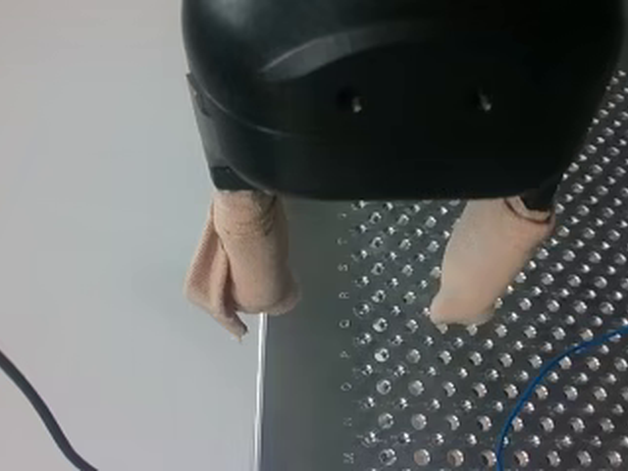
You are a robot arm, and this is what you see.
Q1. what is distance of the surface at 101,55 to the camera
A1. About 0.479m

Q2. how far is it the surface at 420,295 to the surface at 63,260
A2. About 0.231m

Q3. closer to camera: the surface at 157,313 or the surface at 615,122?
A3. The surface at 157,313

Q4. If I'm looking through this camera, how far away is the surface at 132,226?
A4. About 0.403m

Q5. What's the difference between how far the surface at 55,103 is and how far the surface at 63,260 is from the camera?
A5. About 0.064m

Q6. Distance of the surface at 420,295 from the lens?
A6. About 0.393m

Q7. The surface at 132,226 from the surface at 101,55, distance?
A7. About 0.161m

